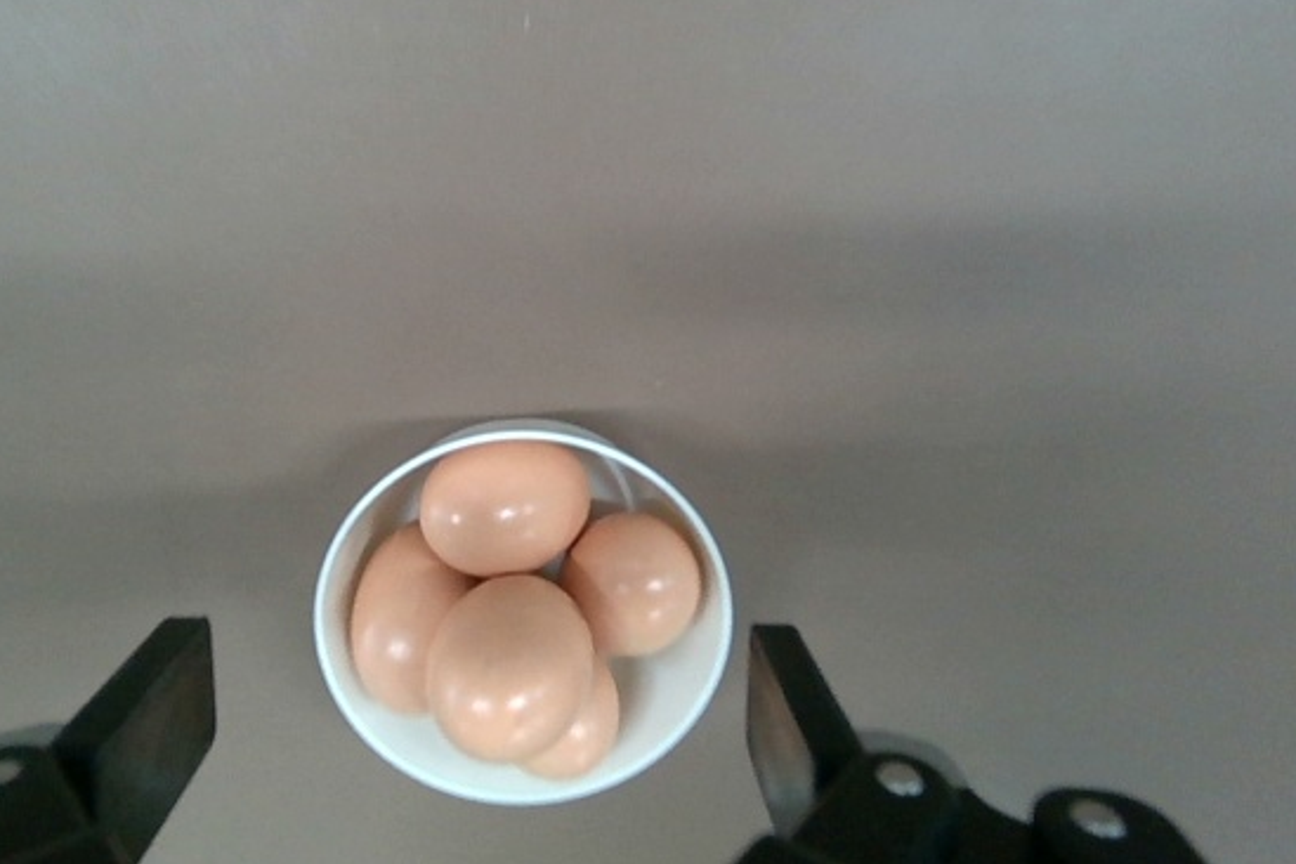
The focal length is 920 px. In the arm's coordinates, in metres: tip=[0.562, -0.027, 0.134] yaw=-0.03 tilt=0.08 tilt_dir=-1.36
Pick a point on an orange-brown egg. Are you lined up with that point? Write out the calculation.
Orange-brown egg: pixel (629, 577)
Spot straight below the gripper: (502, 427)
Offset right in the picture: about 0.037 m
Offset up in the picture: about -0.042 m
Picture right, in the arm's axes = (cos(yaw), sin(yaw)) = (cos(-0.03), sin(-0.03)) = (1.000, -0.030)
Picture up, in the arm's axes = (-sin(yaw), cos(yaw)) = (0.030, 1.000)
Move = offset right * picture right + offset up * picture up = 0.037 * (1.000, -0.030) + (-0.042) * (0.030, 1.000) = (0.036, -0.043) m
Goal = tip + move = (0.562, -0.027) + (0.036, -0.043) = (0.598, -0.070) m
Length of the move = sqrt(0.036^2 + (-0.043)^2) = 0.056 m
Lined up (within 0.02 m)? 0.056 >= 0.02, so no
